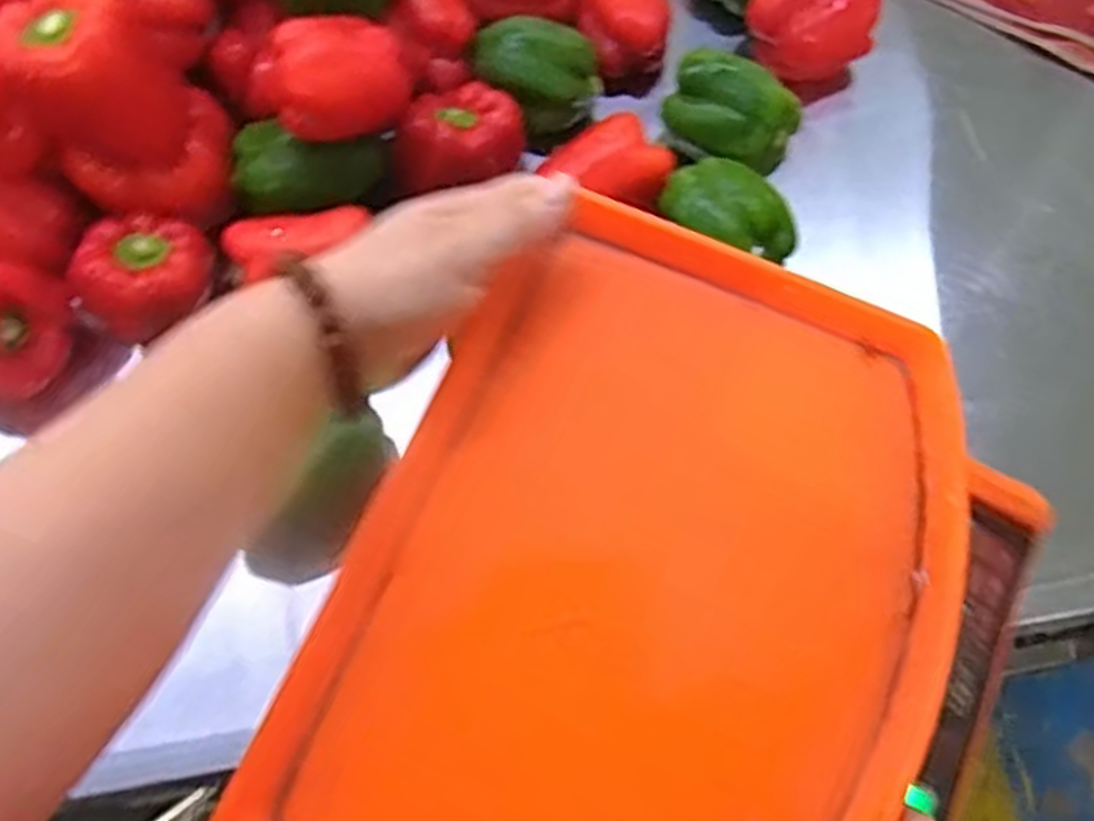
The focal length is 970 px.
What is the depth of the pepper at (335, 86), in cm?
61.9
